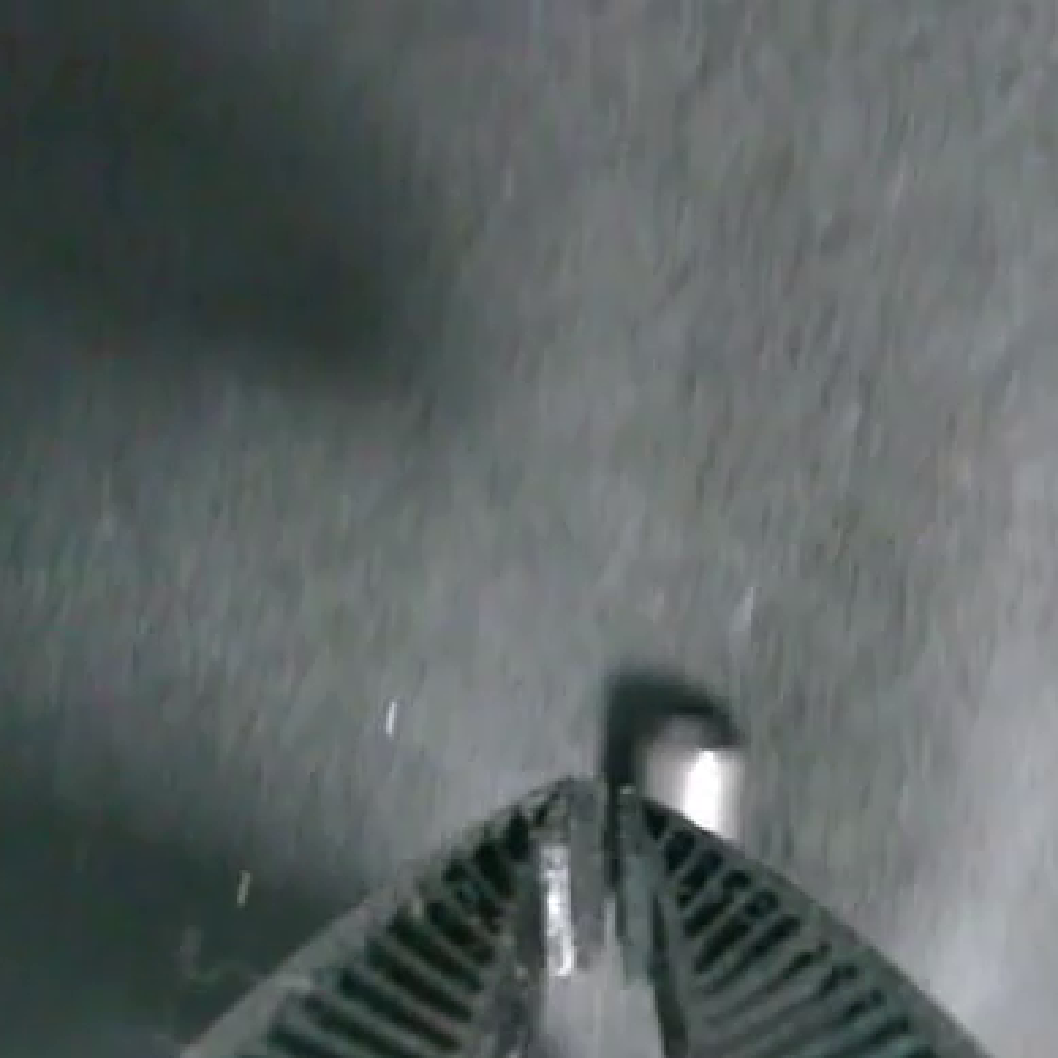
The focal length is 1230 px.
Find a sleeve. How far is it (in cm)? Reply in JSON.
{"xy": [689, 776], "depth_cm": 19.7}
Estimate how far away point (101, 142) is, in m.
0.18
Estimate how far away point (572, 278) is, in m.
0.18
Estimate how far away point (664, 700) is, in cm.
19.7
